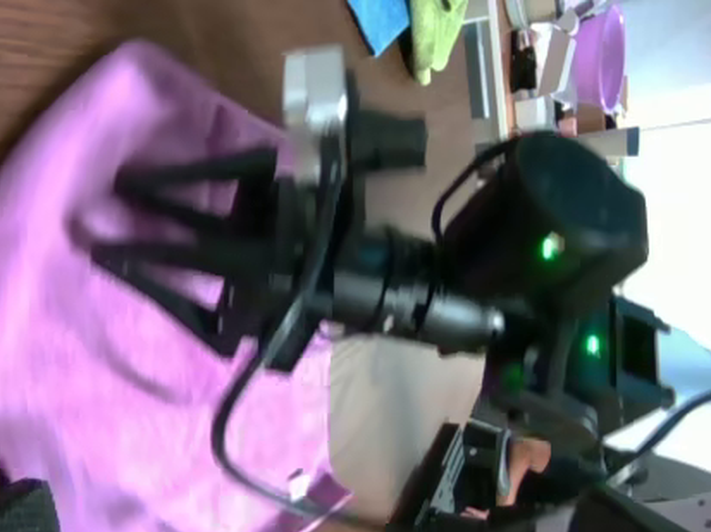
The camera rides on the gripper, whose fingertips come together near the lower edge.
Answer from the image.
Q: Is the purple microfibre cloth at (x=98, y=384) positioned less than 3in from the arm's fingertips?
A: no
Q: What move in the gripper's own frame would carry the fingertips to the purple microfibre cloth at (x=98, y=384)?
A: 4.0in left, 3.1in down, 6.2in forward
